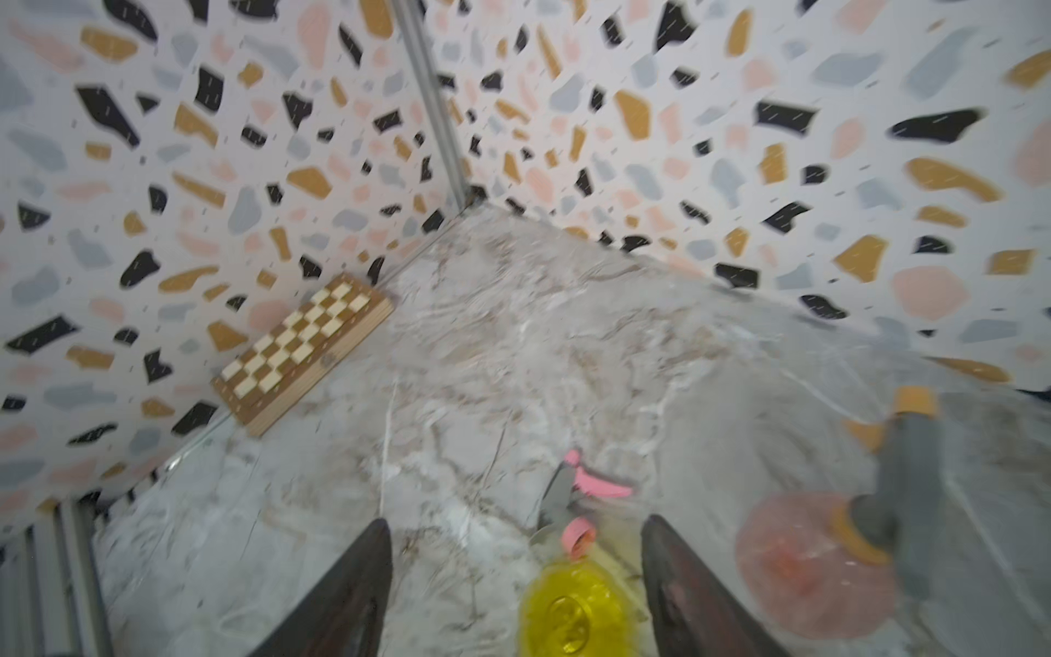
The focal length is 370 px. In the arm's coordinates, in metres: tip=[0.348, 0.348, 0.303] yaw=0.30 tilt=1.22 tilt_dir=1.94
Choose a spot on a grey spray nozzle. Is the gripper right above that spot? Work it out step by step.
Grey spray nozzle: pixel (895, 516)
Going straight down, the gripper lands at: (585, 646)
Offset right in the picture: about 0.166 m
Offset up in the picture: about 0.035 m
Picture right, in the arm's axes = (cos(yaw), sin(yaw)) = (cos(0.30), sin(0.30)) = (0.955, 0.296)
Picture up, in the arm's axes = (-sin(yaw), cos(yaw)) = (-0.296, 0.955)
Move = offset right * picture right + offset up * picture up = 0.166 * (0.955, 0.296) + 0.035 * (-0.296, 0.955) = (0.148, 0.083) m
New position = tip + move = (0.348, 0.348) + (0.148, 0.083) = (0.496, 0.431) m
Length of the move = sqrt(0.148^2 + 0.083^2) = 0.170 m
Lined up (within 0.02 m)? 0.170 >= 0.02, so no
